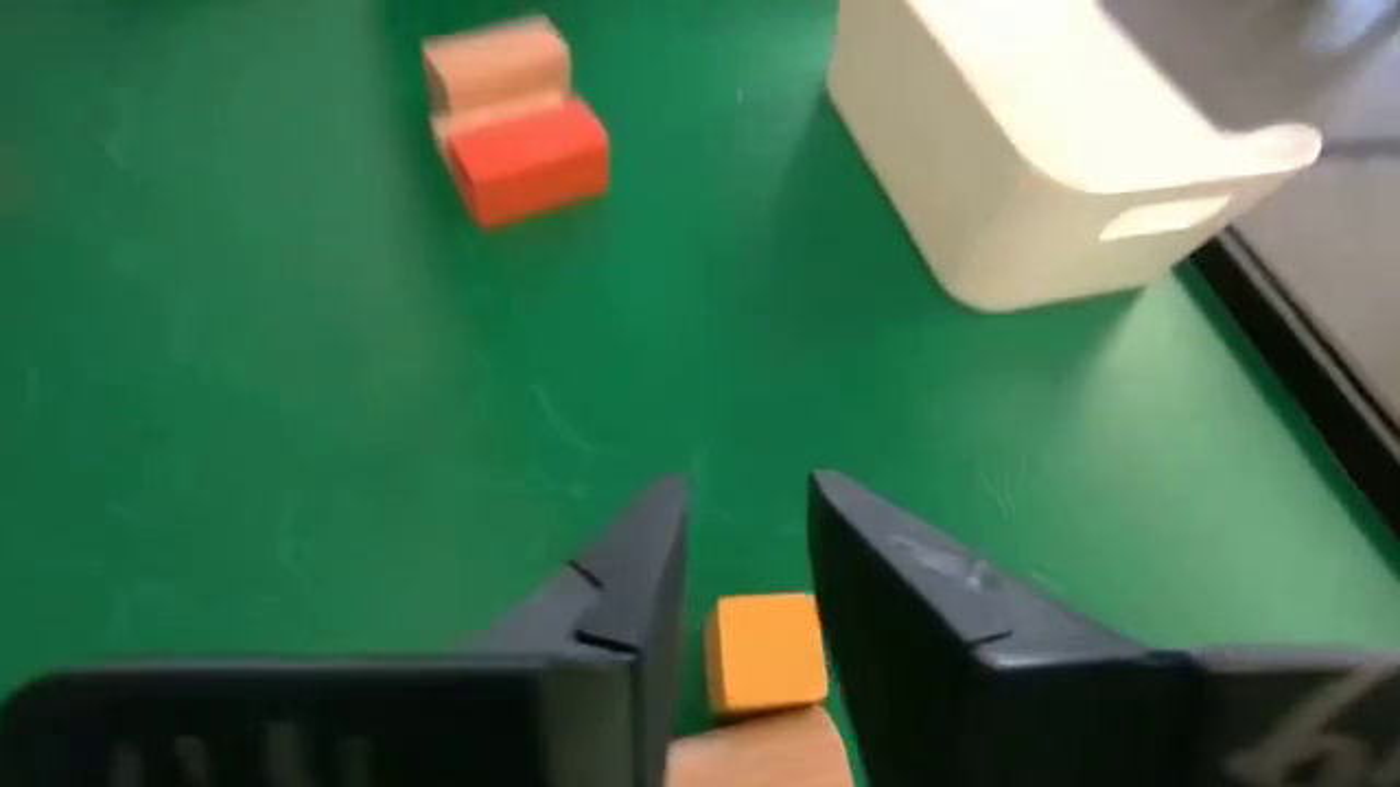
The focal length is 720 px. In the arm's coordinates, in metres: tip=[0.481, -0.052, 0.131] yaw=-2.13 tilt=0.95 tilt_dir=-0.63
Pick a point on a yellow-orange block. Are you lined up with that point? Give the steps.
Yellow-orange block: at (766, 652)
Spot straight below the gripper: (685, 690)
Gap right in the image ~ 0.021 m
Gap up in the image ~ 0.005 m
Image right, in the arm's axes = (cos(yaw), sin(yaw)) = (cos(-2.13), sin(-2.13)) = (-0.531, -0.848)
Image up, in the arm's axes = (-sin(yaw), cos(yaw)) = (0.848, -0.531)
Move = gap right * image right + gap up * image up = 0.021 * (-0.531, -0.848) + 0.005 * (0.848, -0.531) = (-0.007, -0.020) m
Goal = tip + move = (0.481, -0.052) + (-0.007, -0.020) = (0.474, -0.072) m
Length of the move = sqrt((-0.007)**2 + (-0.020)**2) = 0.021 m
Lined up (within 0.02 m)? 0.021 >= 0.02, so no
